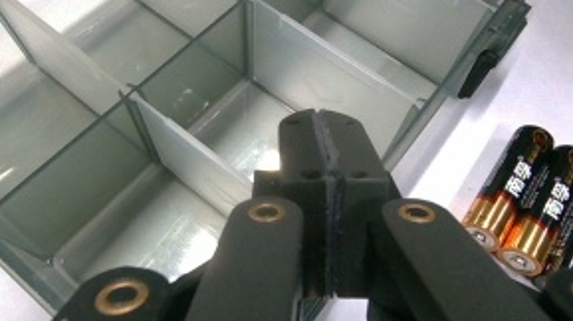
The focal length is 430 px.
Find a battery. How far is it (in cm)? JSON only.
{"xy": [496, 203], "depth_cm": 14.1}
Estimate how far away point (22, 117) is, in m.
0.15
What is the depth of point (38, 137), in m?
0.15
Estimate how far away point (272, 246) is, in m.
0.06
